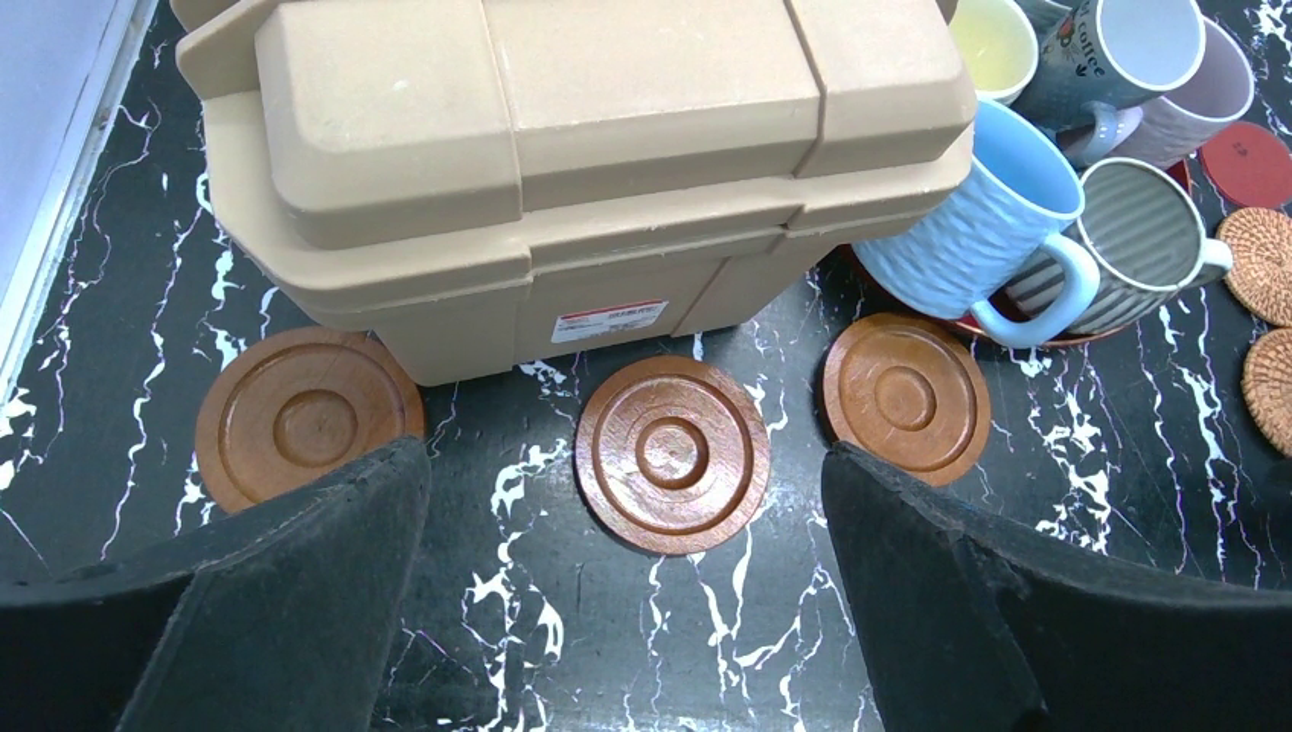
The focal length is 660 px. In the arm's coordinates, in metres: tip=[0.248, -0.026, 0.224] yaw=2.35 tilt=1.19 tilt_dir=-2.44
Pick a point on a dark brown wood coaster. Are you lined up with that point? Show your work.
Dark brown wood coaster: pixel (904, 385)
Spot straight below the gripper: (557, 525)
Error right in the picture ≈ 0.208 m
Error up in the picture ≈ 0.085 m
Picture right, in the arm's axes = (cos(yaw), sin(yaw)) = (cos(2.35), sin(2.35)) = (-0.703, 0.711)
Picture up, in the arm's axes = (-sin(yaw), cos(yaw)) = (-0.711, -0.703)
Move = error right · picture right + error up · picture up = 0.208 · (-0.703, 0.711) + 0.085 · (-0.711, -0.703) = (-0.207, 0.088) m
New position = tip + move = (0.248, -0.026) + (-0.207, 0.088) = (0.041, 0.062) m
Distance to move = √((-0.207)² + 0.088²) = 0.225 m
Lined up (within 0.02 m)? 0.225 ≥ 0.02, so no
